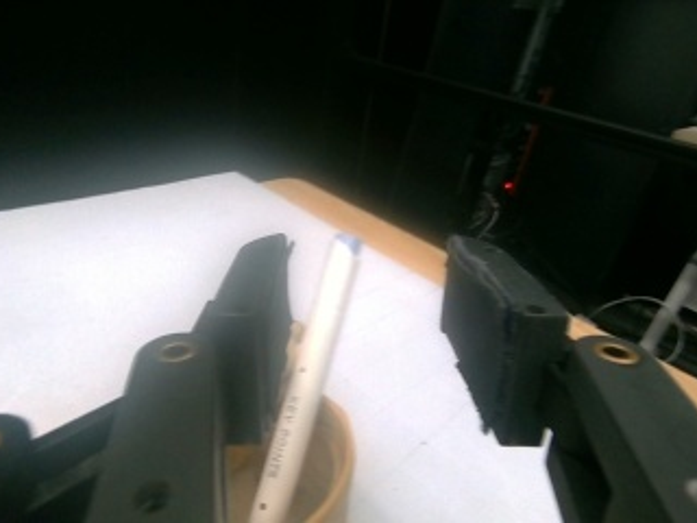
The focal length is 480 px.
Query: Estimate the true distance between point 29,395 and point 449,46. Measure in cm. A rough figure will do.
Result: 132 cm
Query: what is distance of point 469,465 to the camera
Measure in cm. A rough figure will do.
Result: 25 cm
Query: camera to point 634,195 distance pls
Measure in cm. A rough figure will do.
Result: 139 cm
